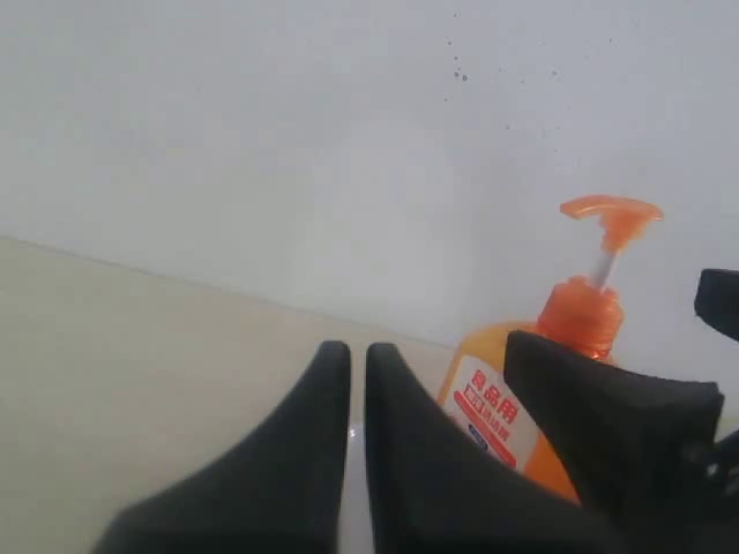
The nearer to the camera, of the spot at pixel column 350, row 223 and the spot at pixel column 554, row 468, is the spot at pixel column 554, row 468.
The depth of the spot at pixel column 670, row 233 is 25.1 inches.
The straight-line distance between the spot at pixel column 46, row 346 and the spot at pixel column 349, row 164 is 13.8 inches.
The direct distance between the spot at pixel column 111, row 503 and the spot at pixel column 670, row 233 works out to 23.6 inches.
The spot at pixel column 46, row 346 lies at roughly 21.1 inches from the camera.
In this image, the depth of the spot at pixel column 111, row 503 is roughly 15.6 inches.
